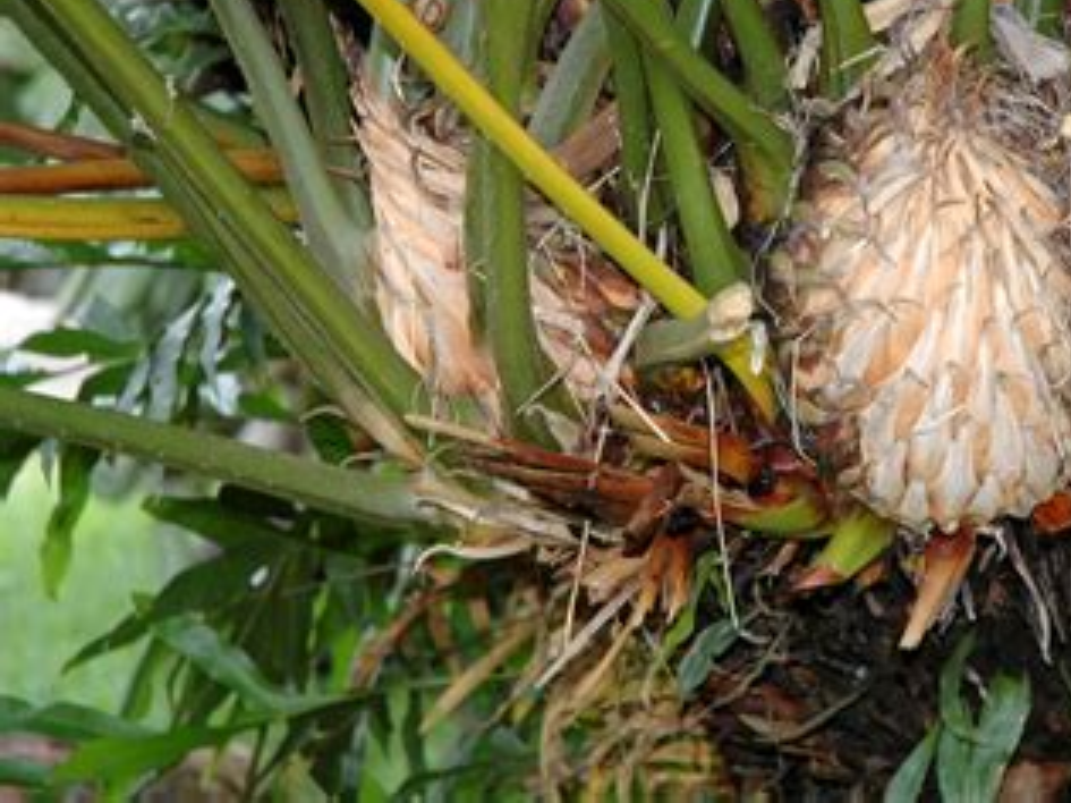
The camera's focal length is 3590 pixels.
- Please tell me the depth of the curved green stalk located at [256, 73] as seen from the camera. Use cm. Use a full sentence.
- The distance from the camera to the curved green stalk located at [256, 73] is 283cm.
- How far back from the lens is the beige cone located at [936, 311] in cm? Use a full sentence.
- The camera sees the beige cone located at [936, 311] at a depth of 256cm.
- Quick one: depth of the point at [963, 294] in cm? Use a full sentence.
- From where the picture was taken, the point at [963, 294] is about 255cm away.
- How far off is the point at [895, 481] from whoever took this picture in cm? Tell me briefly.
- The point at [895, 481] lies at roughly 260cm from the camera.
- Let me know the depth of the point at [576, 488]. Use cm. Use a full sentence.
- Along the camera's viewing axis, the point at [576, 488] is 267cm out.
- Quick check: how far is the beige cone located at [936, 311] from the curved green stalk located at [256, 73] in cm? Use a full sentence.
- As the crow flies, the beige cone located at [936, 311] to the curved green stalk located at [256, 73] is 62cm.
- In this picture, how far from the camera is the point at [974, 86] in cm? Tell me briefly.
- The point at [974, 86] is at a depth of 262cm.
